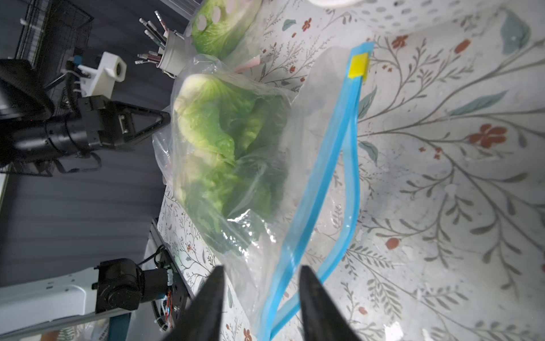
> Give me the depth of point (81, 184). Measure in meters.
0.538 meters.
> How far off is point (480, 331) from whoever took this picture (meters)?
0.125 meters.
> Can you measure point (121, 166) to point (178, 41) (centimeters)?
40.5 centimeters.
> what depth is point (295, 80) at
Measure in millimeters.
275 millimeters.
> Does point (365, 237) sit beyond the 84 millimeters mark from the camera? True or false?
True.
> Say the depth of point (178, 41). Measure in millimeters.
468 millimeters.
